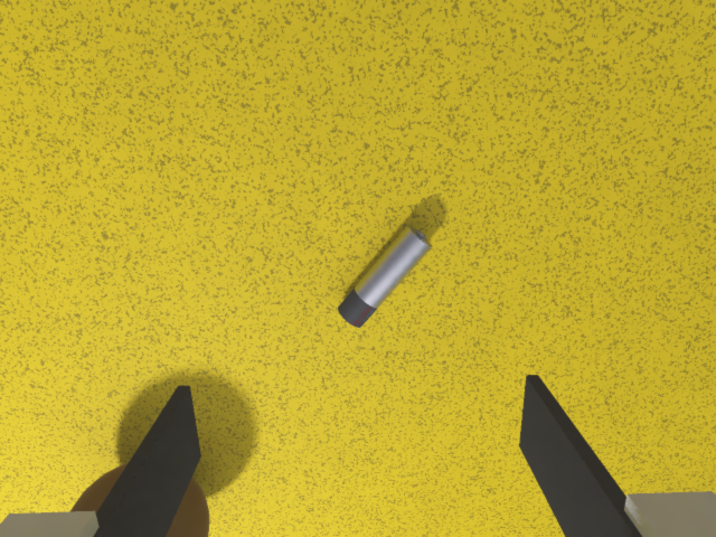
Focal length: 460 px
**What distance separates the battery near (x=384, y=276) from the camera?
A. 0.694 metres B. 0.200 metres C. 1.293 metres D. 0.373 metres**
B.

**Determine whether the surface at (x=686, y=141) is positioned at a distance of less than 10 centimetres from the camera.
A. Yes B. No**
B.

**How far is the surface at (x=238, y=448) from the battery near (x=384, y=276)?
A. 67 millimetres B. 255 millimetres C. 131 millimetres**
C.

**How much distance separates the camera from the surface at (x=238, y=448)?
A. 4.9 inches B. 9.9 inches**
B.

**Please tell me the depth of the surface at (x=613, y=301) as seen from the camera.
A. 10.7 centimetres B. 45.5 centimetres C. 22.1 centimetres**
C.

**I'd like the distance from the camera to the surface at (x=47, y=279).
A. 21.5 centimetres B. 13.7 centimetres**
A.

